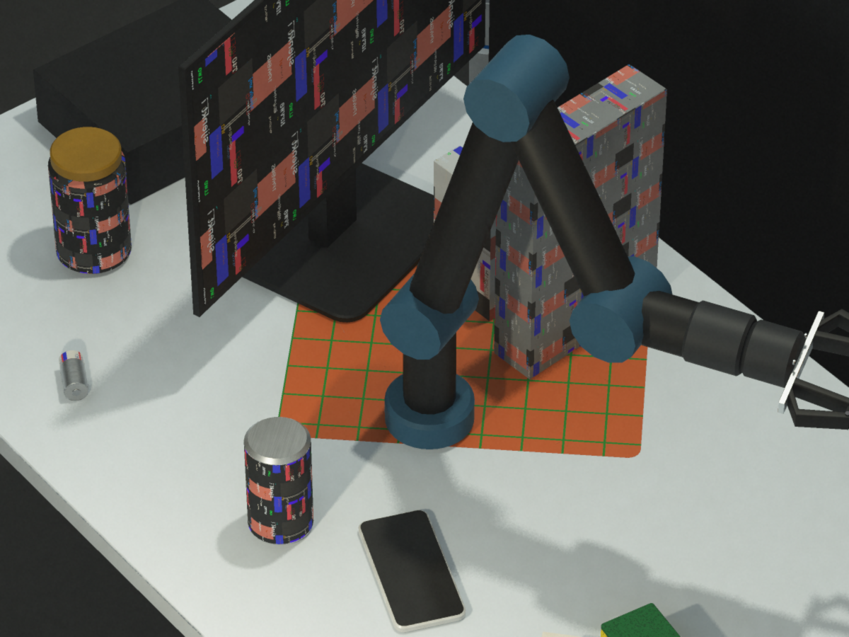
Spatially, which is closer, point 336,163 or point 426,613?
point 426,613

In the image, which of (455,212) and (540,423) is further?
(540,423)

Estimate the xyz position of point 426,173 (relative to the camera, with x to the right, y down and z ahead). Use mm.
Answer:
(2, -160, 4104)

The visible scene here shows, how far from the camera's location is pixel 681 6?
4315mm

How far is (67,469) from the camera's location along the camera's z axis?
3.77 metres

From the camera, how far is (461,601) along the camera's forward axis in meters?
3.63

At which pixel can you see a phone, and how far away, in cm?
[412,571], 365.6 cm

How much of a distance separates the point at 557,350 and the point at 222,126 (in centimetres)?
45.3

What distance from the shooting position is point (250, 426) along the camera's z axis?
3.82 m

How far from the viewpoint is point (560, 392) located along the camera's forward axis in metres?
3.85

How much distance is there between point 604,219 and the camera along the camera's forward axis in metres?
3.47

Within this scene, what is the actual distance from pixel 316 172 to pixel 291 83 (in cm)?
15.2

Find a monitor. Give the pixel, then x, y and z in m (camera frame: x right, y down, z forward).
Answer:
(308, 145), at (-0.120, -0.180, 3.847)

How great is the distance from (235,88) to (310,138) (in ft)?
0.64

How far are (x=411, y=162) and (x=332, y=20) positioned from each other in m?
0.37

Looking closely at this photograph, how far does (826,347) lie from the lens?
347.0cm

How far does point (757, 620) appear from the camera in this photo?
3.62 m

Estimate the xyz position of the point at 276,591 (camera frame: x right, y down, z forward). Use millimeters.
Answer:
(-145, 269, 3648)

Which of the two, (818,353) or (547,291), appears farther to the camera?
(818,353)
